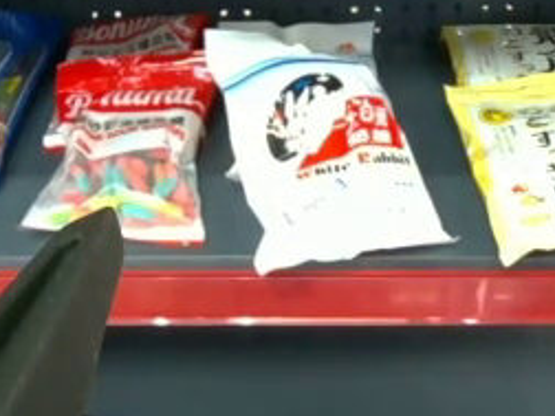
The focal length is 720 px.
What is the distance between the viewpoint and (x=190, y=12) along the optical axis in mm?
665

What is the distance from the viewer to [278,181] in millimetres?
495

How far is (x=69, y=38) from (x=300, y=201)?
0.323 metres

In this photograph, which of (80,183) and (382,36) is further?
(382,36)

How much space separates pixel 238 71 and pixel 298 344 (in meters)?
0.446

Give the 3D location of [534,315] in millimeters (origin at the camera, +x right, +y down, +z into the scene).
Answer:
(174, 73, 468)

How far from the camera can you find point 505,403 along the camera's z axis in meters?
0.789

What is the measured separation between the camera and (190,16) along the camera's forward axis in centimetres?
65.8

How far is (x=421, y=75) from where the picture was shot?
61.3 centimetres

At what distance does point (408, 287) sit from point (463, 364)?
419 millimetres

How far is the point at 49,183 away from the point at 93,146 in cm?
4.2

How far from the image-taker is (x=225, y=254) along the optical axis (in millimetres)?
486

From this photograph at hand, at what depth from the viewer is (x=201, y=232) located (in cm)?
49.8

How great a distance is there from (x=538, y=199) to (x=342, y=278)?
144 mm

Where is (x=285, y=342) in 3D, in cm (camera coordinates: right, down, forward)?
(1.3, 16.6, 88.0)

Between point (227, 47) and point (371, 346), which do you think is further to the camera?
point (371, 346)

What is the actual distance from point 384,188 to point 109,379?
526 mm

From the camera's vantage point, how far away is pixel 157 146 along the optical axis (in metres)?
0.524

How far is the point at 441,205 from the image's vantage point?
0.503 meters

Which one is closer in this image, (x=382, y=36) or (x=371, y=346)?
(x=382, y=36)

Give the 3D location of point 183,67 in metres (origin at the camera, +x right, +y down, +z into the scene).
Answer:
(-0.069, -0.107, 0.584)

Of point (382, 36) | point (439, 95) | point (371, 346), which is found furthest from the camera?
point (371, 346)

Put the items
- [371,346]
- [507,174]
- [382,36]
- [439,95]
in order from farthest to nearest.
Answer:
[371,346] → [382,36] → [439,95] → [507,174]
